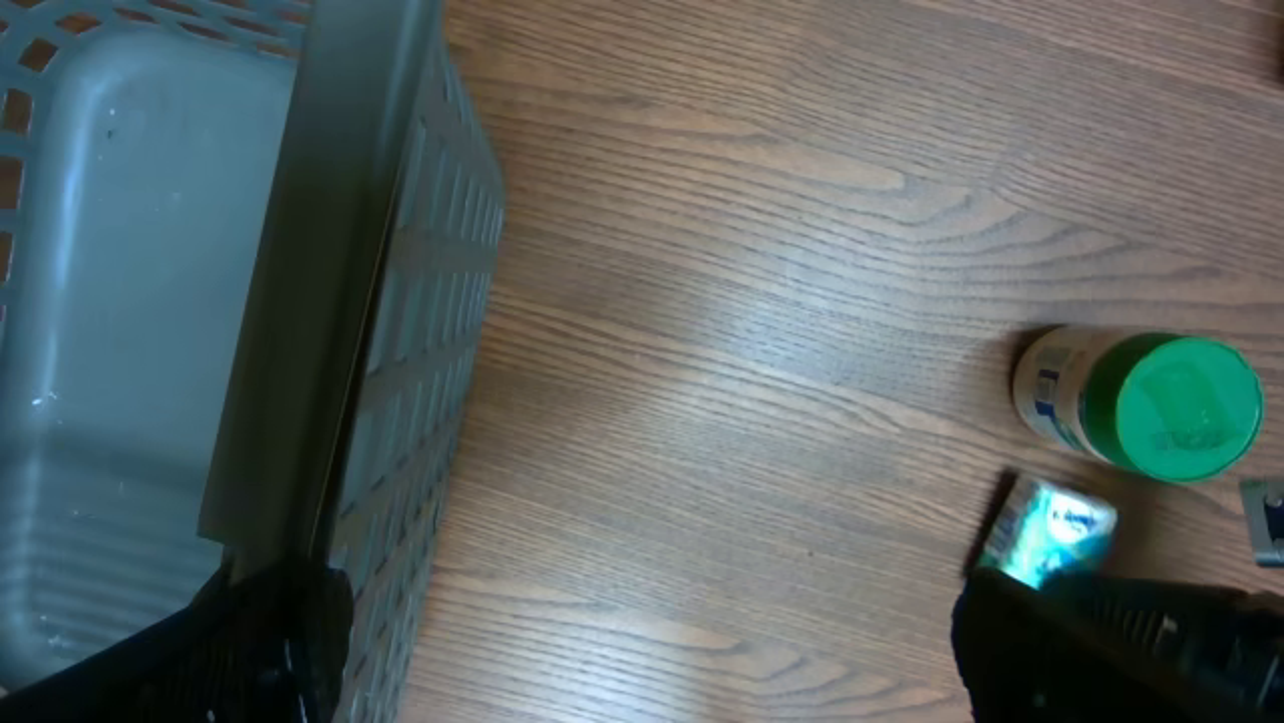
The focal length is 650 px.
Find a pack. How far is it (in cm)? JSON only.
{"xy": [1046, 533], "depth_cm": 36.5}
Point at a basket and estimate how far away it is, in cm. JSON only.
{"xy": [121, 302], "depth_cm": 35.6}
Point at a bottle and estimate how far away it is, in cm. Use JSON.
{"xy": [1160, 402], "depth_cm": 28.6}
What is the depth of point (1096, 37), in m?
0.35
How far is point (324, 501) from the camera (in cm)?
10.5
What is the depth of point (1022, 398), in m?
0.36
